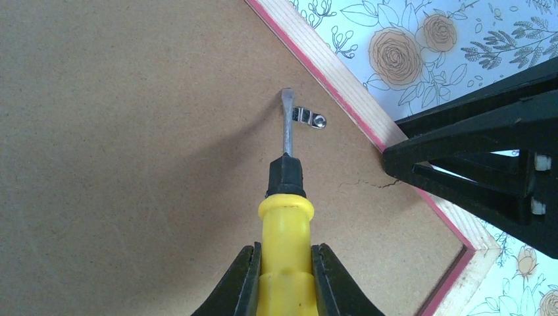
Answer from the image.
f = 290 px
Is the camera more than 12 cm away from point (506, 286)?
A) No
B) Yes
B) Yes
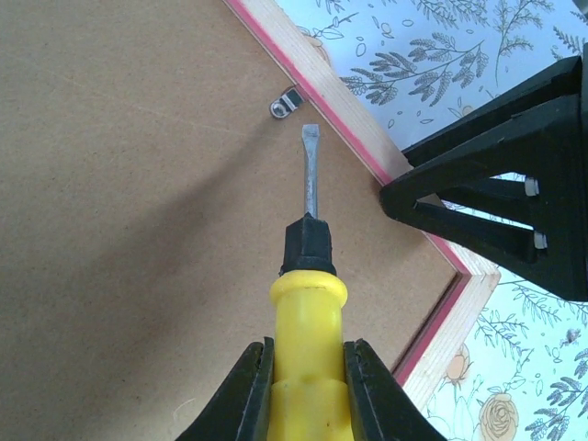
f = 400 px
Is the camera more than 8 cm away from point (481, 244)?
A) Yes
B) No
A) Yes
